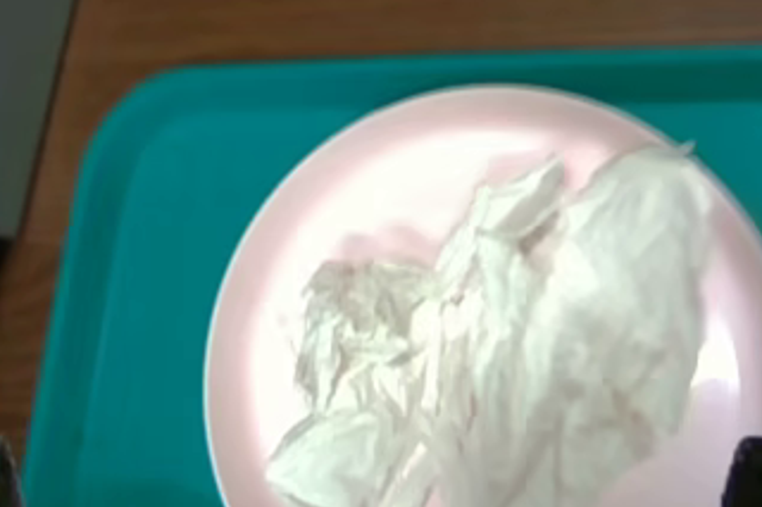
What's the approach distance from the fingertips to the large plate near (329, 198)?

In the gripper's forward direction, the gap from the tips to the large plate near (329, 198) measures 18.1 cm.

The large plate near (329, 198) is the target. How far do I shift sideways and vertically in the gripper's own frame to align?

Aligning the claw with the large plate near (329, 198) in the end effector's frame takes 1.5 cm left and 4.6 cm down.

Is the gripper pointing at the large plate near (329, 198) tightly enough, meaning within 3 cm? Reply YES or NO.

NO

